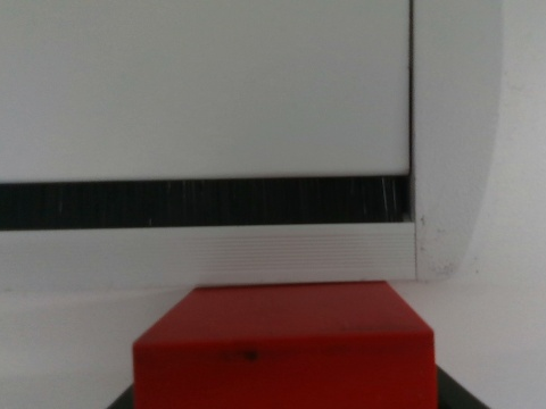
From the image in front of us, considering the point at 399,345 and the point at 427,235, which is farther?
the point at 427,235

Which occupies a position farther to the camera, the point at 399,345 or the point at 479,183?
the point at 479,183

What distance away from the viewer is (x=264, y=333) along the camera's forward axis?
0.104 metres

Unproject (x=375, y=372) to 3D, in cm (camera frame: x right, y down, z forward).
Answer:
(2.0, 3.3, 9.9)

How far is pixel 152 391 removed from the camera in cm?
10.1

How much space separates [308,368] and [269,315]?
0.022 metres

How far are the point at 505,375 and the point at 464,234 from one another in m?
0.043

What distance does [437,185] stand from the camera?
150mm

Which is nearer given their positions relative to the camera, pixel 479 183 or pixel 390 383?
pixel 390 383

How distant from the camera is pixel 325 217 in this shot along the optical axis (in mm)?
155

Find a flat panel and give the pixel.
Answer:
[178,170]

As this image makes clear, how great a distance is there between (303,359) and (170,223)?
0.076 meters

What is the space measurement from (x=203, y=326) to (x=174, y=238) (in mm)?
53

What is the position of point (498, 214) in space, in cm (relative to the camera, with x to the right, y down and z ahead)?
(6.6, 0.3, 14.7)

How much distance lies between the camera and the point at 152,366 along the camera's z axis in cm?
10.1

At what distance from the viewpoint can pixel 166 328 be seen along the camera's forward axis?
0.365ft

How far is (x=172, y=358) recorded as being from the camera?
3.96 inches

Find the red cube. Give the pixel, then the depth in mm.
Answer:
(287, 345), 100 mm

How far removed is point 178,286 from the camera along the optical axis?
0.161 metres
